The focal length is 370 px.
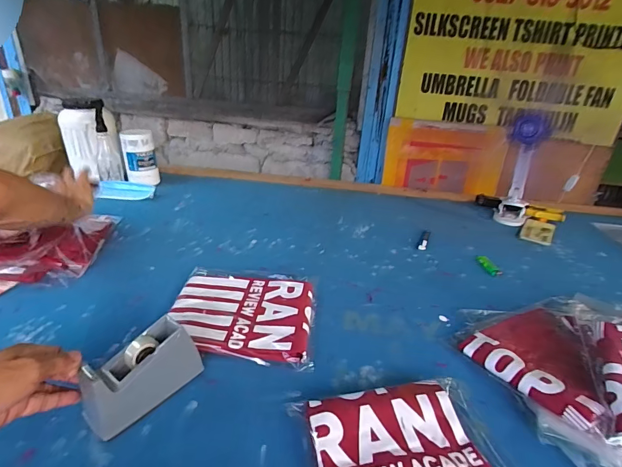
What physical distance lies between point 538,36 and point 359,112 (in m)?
0.638

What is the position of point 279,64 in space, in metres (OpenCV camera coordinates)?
(-0.126, -0.677, 1.470)

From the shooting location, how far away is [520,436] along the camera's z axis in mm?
468

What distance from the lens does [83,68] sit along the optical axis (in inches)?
61.62

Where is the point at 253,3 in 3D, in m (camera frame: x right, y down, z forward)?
(-0.219, -0.877, 1.398)

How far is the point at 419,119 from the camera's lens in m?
1.352

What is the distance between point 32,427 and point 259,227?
623 millimetres

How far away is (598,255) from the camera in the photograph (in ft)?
3.065

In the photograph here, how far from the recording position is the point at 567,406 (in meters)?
0.471

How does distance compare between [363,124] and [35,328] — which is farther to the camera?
[363,124]

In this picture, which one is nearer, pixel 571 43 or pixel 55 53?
pixel 571 43

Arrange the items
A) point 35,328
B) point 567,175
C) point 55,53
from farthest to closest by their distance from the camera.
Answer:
point 55,53 > point 567,175 > point 35,328

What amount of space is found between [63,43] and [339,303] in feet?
5.407

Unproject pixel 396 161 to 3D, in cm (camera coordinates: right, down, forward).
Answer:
(33.3, -28.1, 142.9)

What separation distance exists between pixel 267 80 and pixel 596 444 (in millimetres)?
1470

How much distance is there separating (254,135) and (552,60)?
43.46 inches

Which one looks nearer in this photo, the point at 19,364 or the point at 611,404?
the point at 19,364

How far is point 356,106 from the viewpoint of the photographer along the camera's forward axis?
146.1 cm

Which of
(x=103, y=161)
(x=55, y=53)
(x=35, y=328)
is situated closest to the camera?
(x=35, y=328)

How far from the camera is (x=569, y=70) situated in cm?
124.8

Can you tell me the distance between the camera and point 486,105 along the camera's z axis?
132.3 centimetres

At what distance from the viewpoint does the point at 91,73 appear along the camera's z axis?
1.560m

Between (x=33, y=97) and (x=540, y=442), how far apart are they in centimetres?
205.4
